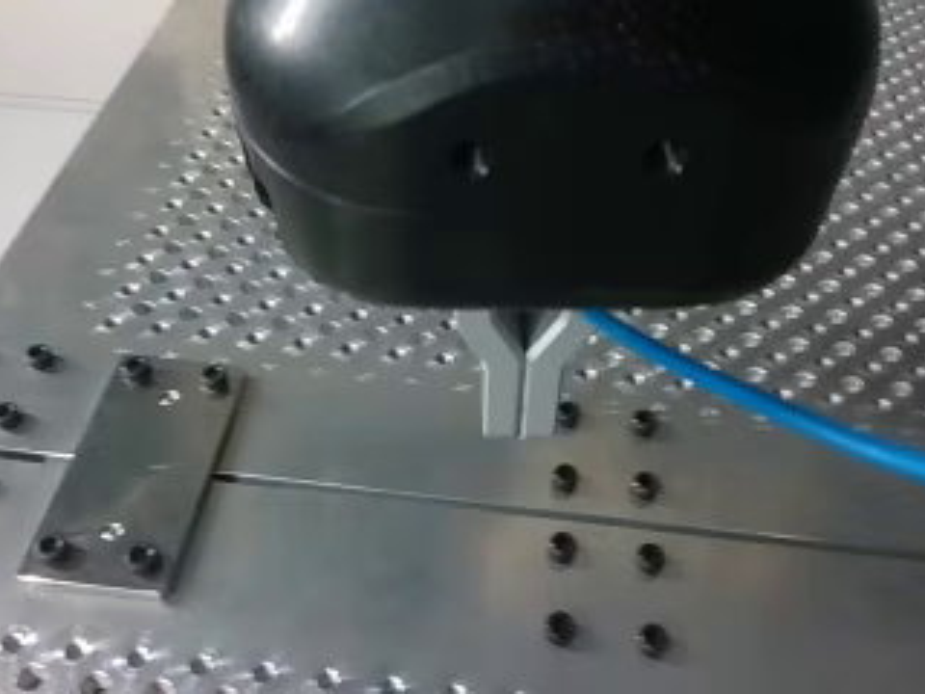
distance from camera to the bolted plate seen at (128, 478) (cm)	31.6
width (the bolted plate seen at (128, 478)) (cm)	5.2
